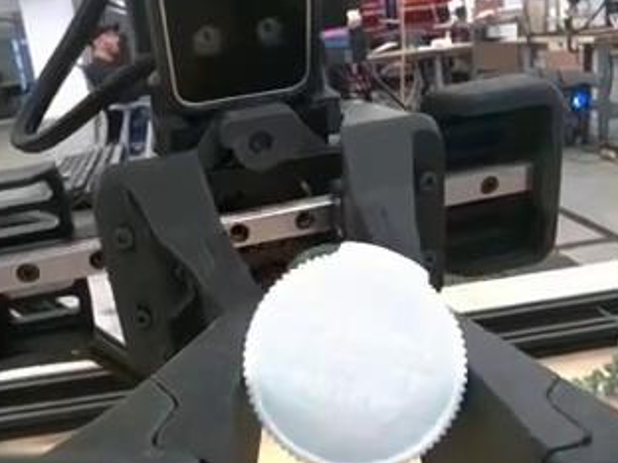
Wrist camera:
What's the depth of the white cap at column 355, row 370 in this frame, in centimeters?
7.6 cm or so.
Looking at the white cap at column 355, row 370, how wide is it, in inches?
About 1.0 in, judging by the image.
